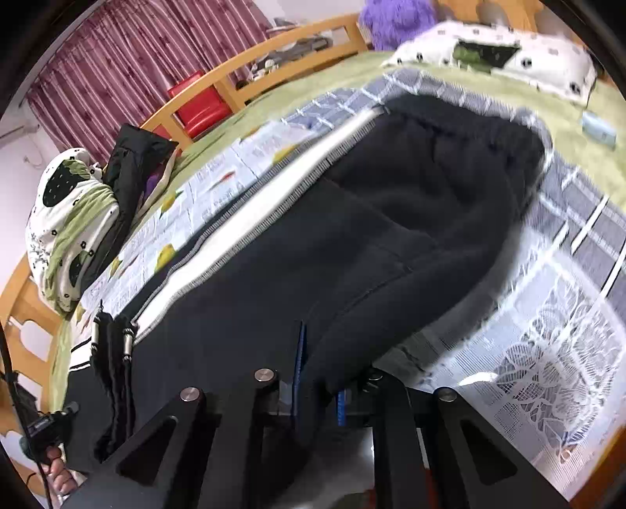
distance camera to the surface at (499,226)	0.12 metres
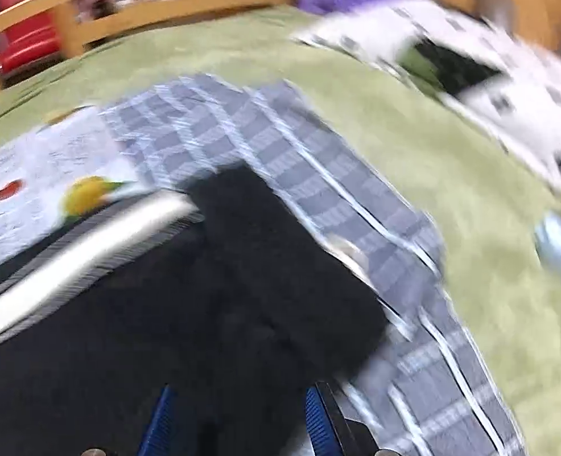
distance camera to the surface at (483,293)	0.22 metres
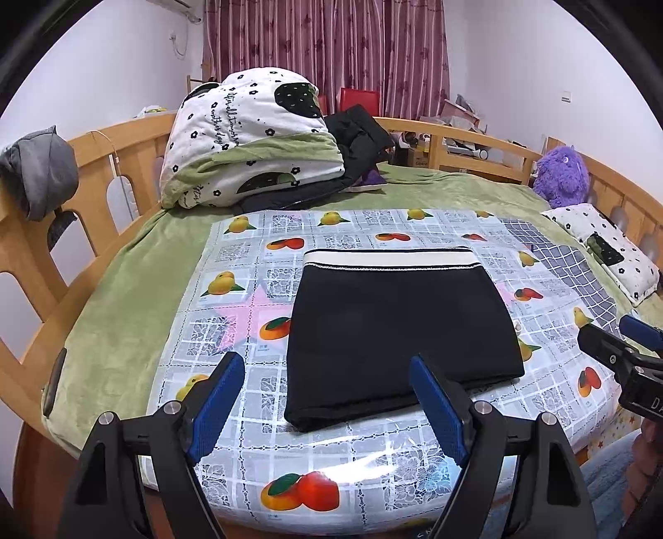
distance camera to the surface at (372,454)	0.23 metres
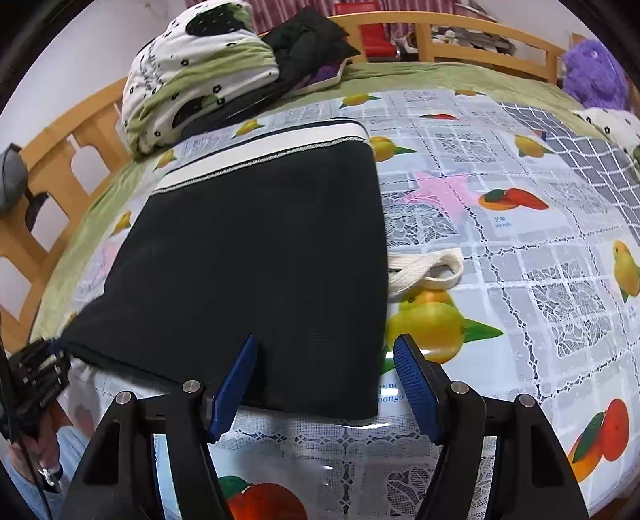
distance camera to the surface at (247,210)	0.19 metres
